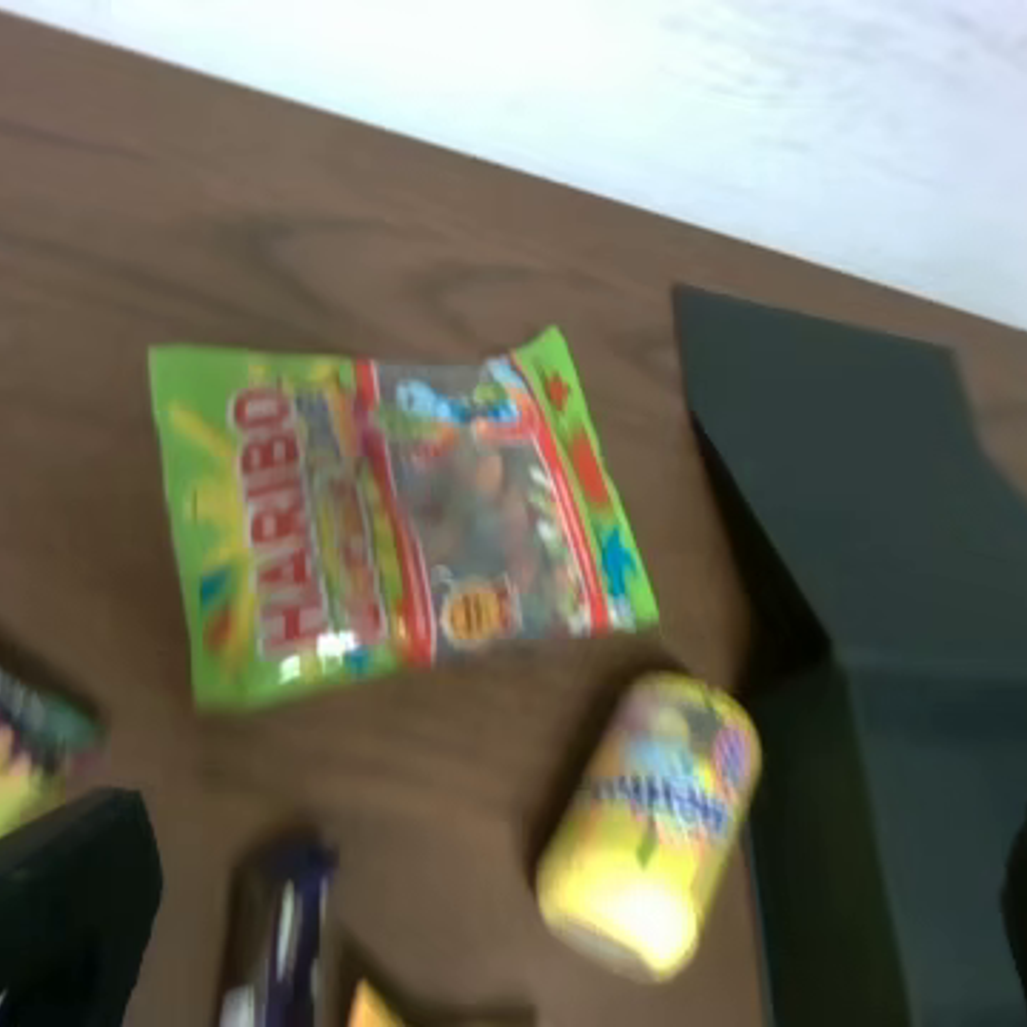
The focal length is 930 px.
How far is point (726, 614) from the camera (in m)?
0.430
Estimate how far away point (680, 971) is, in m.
0.349
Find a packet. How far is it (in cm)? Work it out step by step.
Location: (400, 514)
Opposite edges: (174, 531), (604, 471)
Apparent size = sqrt((604 - 174)^2 + (531 - 471)^2) = 434 px
True size ≈ 17.7 cm
Depth = focal length * true size / apparent size = 930 * 17.7 / 434 = 37.9 cm
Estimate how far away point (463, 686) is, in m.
0.367
